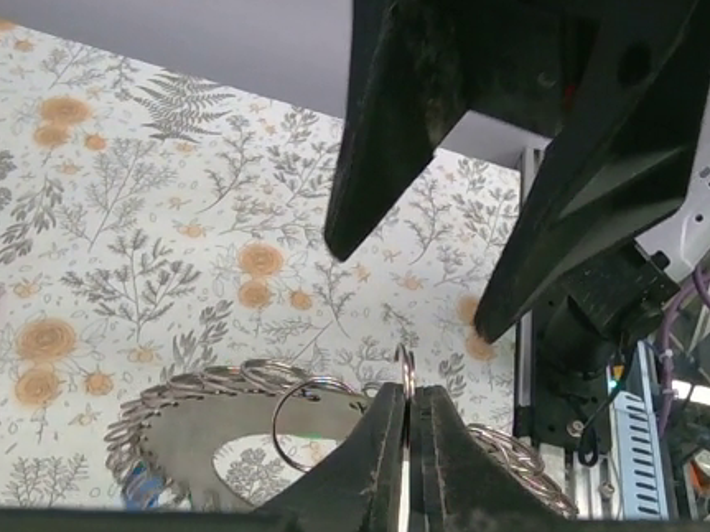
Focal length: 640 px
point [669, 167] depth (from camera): 182 mm
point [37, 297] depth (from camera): 520 mm
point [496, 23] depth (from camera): 198 mm
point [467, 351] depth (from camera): 559 mm
